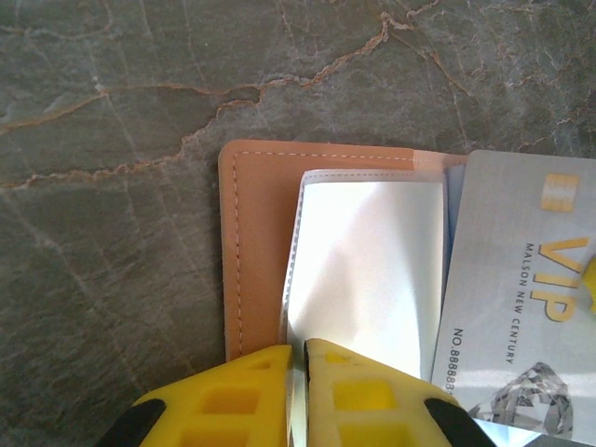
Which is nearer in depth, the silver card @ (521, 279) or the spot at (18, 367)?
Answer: spot at (18, 367)
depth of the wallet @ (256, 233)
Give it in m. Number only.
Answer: 0.092
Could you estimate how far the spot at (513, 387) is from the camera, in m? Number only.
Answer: 0.113
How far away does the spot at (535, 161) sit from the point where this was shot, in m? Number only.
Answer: 0.111
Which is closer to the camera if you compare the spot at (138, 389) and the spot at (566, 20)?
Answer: spot at (138, 389)
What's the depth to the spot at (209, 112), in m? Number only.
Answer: 0.089
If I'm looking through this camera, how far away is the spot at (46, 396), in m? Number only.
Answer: 0.072
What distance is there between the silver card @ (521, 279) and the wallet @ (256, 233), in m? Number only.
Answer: 0.084
